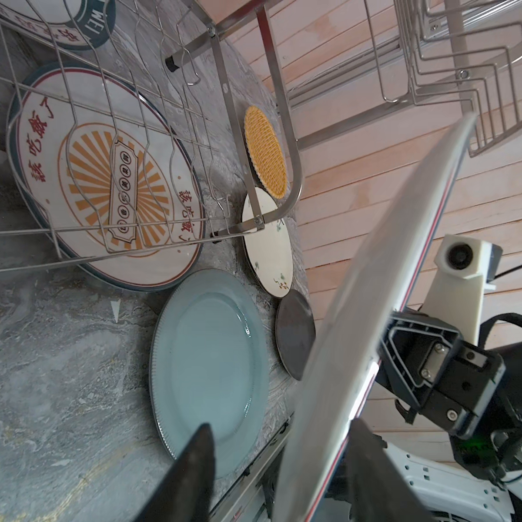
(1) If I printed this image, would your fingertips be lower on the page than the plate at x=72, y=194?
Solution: Yes.
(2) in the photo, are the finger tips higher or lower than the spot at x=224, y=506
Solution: Higher.
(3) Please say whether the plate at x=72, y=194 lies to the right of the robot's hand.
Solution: No.
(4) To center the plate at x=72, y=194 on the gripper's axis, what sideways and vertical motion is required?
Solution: 17.0 cm left, then 3.0 cm up.
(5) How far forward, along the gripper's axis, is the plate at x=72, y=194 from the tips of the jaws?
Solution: Approx. 18.5 cm.
